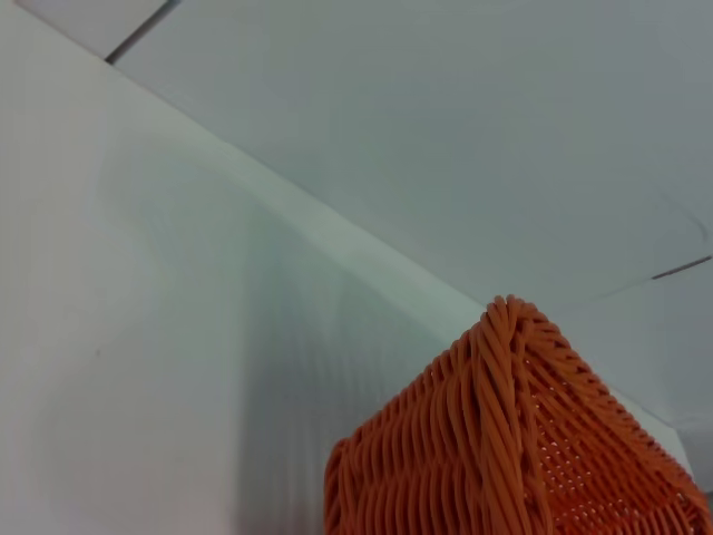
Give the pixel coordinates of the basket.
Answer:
(514, 447)

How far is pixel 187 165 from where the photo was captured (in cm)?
34.2

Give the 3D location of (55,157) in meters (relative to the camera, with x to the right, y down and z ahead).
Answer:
(-0.119, -0.046, 0.278)

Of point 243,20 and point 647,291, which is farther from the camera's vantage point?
point 647,291

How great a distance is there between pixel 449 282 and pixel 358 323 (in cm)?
14.2

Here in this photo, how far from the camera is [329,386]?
36.1cm

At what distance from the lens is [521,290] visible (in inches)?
21.40

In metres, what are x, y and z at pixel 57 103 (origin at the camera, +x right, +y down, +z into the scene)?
(-0.124, -0.071, 0.291)

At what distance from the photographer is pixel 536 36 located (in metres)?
0.329

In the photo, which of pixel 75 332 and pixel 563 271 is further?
pixel 563 271

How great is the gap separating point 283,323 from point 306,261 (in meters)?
0.054

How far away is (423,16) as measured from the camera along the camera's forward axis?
1.040 ft

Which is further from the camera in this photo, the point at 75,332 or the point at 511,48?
the point at 511,48

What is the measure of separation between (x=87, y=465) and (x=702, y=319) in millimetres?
543

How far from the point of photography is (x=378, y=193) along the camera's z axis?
0.428 m

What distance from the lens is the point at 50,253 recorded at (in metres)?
0.256

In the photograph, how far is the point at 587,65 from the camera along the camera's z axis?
1.134 ft

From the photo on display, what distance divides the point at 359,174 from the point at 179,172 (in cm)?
11.8
